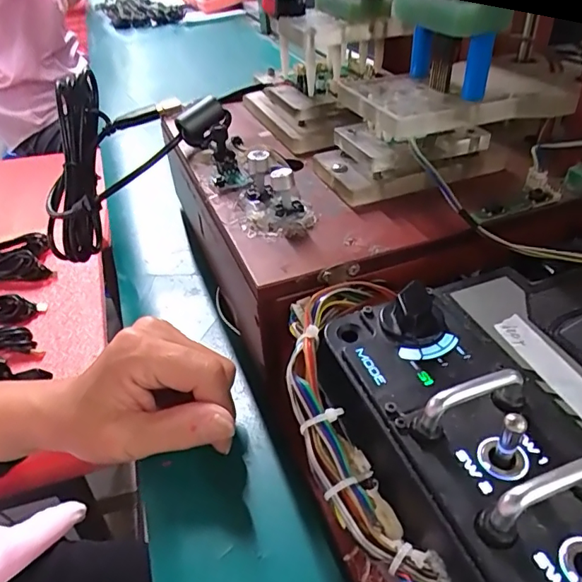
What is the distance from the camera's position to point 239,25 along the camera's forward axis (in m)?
1.03

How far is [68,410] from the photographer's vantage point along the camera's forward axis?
0.23m

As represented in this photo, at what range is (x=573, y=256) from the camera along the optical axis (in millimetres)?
215

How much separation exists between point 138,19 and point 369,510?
1209mm

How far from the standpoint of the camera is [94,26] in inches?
44.52

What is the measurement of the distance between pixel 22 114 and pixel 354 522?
1.39m

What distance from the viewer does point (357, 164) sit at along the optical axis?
10.23 inches

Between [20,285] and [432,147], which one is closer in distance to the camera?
[432,147]

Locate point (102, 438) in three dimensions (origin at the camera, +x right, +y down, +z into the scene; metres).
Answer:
(-0.081, 0.063, 0.218)

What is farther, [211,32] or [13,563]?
[211,32]

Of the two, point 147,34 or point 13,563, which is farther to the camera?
point 147,34

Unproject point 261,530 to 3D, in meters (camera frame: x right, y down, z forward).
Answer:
(-0.012, 0.097, 0.207)

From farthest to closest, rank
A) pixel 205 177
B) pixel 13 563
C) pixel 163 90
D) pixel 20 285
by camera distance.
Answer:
pixel 163 90
pixel 20 285
pixel 13 563
pixel 205 177

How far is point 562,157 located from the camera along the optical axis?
0.832 feet

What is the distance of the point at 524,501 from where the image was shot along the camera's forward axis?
12.1 centimetres

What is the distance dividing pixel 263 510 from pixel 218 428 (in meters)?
0.04

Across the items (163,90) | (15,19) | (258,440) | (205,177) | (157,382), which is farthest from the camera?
(15,19)

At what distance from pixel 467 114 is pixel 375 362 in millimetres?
139

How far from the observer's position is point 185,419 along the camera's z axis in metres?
0.21

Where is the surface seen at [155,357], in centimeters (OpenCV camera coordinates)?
(-5.7, 2.8, 21.4)

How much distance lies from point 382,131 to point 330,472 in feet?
0.54

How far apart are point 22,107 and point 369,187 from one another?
128.5cm

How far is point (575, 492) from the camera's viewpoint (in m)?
0.13
